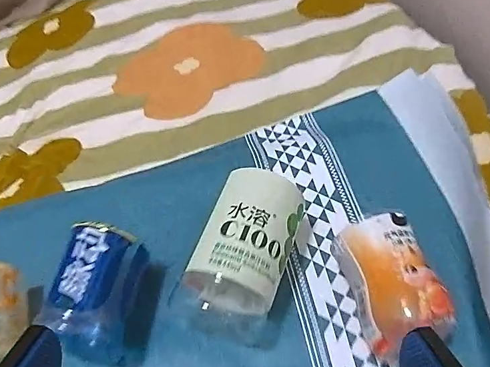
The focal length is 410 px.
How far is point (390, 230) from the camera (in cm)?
23.9
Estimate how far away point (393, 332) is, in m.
0.214
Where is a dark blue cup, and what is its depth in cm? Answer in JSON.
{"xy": [99, 294], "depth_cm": 25.0}
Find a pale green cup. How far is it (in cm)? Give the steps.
Position in the image: (241, 258)
Edges: (204, 227), (287, 260)
Span in pixels = √((287 - 204)² + (260 - 227)²) = 89 px
Actual span ≈ 5.7 cm
Distance from the camera = focal length × actual span / span in pixels = 410 × 5.7 / 89 = 26.3 cm
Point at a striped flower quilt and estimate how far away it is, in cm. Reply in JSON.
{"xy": [158, 61], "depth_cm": 77.3}
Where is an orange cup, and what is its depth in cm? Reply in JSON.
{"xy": [398, 287], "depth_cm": 21.9}
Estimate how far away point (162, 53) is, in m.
0.784
